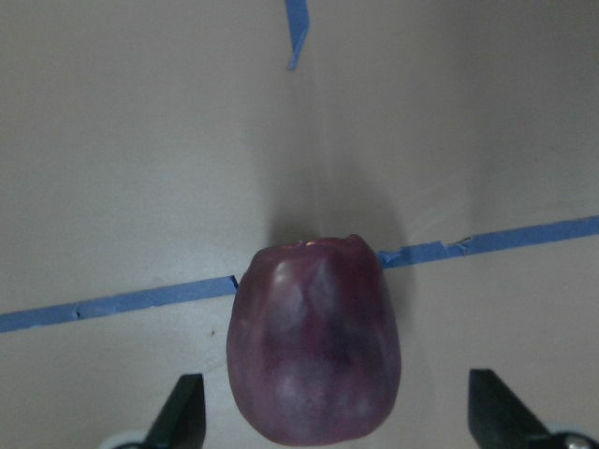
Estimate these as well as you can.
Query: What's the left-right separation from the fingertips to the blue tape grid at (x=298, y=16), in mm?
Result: 14 mm left
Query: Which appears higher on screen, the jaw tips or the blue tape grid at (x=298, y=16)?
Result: the blue tape grid at (x=298, y=16)
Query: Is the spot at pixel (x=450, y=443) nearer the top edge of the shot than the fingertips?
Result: no
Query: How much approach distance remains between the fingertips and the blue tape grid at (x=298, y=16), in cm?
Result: 5.8 cm
